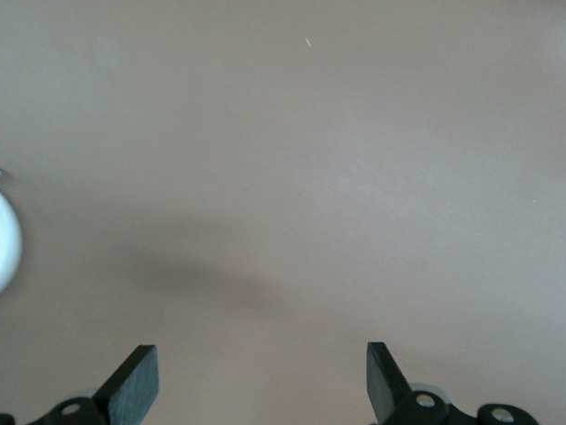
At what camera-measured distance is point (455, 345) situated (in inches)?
16.53

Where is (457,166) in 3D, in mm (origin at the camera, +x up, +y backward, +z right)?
(53, -406, 201)

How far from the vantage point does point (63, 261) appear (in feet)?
1.27

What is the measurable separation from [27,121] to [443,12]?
18.36 inches

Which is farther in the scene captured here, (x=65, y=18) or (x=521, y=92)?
(x=521, y=92)

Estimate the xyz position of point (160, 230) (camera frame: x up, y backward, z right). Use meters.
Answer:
(-0.020, -0.391, -0.135)

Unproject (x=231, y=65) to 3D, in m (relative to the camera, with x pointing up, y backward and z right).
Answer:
(0.158, -0.384, -0.055)

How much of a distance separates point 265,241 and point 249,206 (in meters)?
0.04

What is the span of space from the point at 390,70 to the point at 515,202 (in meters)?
0.21

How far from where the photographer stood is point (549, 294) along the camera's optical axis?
0.42 m

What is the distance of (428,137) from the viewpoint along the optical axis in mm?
402

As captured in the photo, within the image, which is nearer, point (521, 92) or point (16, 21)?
point (16, 21)

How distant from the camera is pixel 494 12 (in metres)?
0.40

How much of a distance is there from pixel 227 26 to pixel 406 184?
10.31 inches

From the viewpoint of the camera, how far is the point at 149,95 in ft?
1.25

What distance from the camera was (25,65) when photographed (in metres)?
0.37

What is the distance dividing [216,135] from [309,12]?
16.7cm

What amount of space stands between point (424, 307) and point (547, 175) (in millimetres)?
212

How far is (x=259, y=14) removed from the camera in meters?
0.38

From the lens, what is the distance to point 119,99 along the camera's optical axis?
1.242 ft
